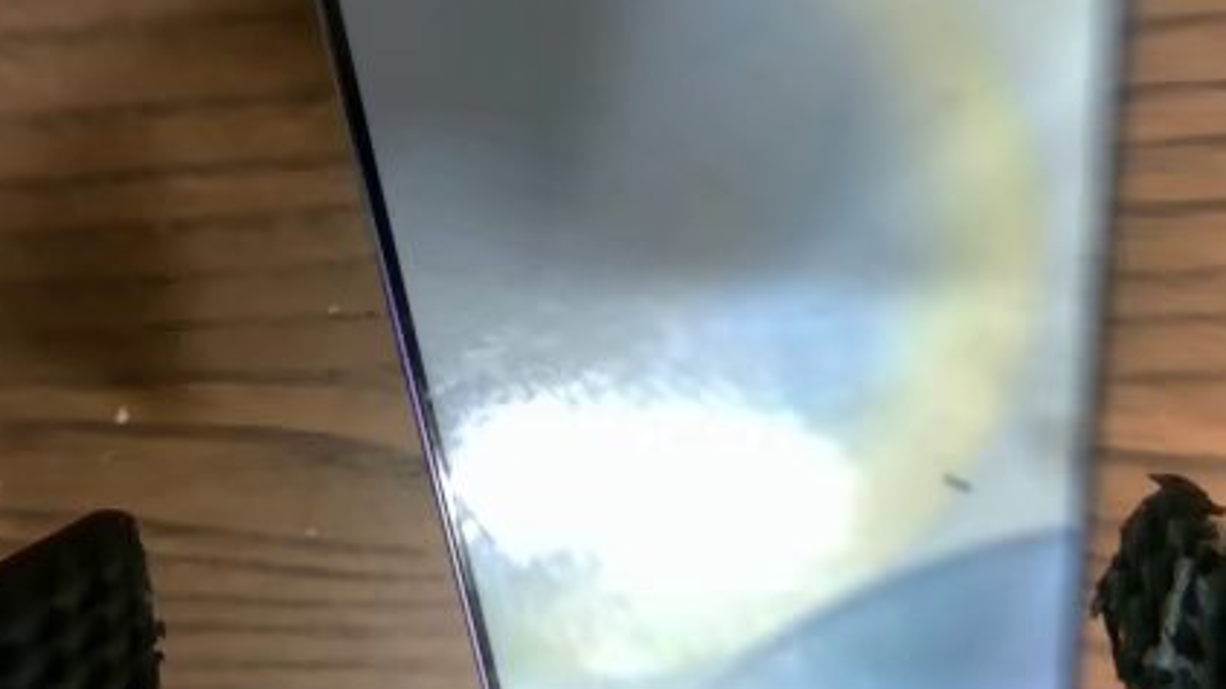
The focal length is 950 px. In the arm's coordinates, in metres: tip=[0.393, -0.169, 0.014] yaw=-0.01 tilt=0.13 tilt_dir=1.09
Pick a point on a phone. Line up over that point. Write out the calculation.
Phone: at (724, 231)
Where the gripper would land: (593, 456)
Gap right in the image: about 0.015 m
Gap up in the image: about 0.029 m
Image right, in the arm's axes = (cos(yaw), sin(yaw)) = (cos(-0.01), sin(-0.01)) = (1.000, -0.010)
Image up, in the arm's axes = (-sin(yaw), cos(yaw)) = (0.010, 1.000)
Move = gap right * image right + gap up * image up = 0.015 * (1.000, -0.010) + 0.029 * (0.010, 1.000) = (0.015, 0.029) m
New position = tip + move = (0.393, -0.169) + (0.015, 0.029) = (0.408, -0.140) m
Distance to move = sqrt(0.015^2 + 0.029^2) = 0.033 m
Lined up before the move (within 0.02 m)? 0.033 >= 0.02, so no
